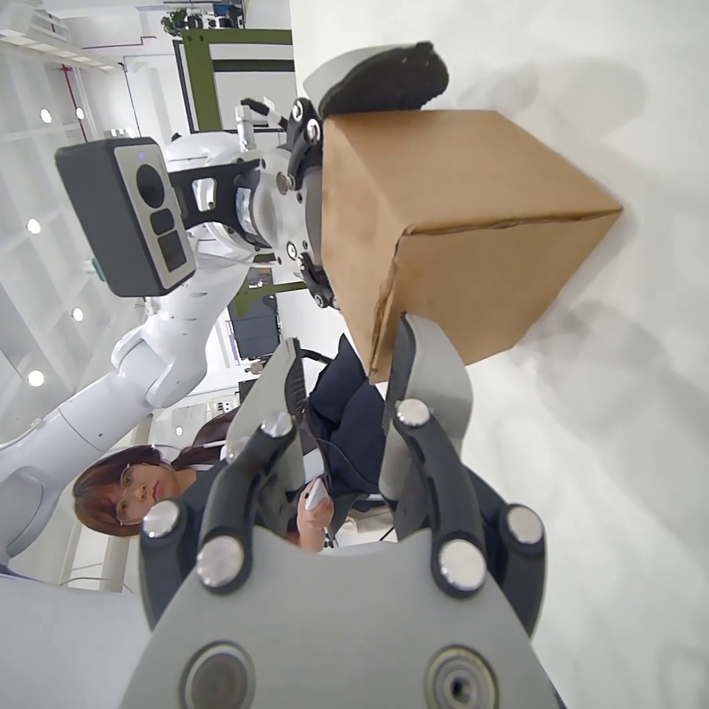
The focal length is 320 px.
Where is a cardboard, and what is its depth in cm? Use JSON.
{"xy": [452, 217], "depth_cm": 8.8}
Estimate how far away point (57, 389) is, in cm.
457.7
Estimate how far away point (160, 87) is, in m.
5.098
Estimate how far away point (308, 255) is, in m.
0.187
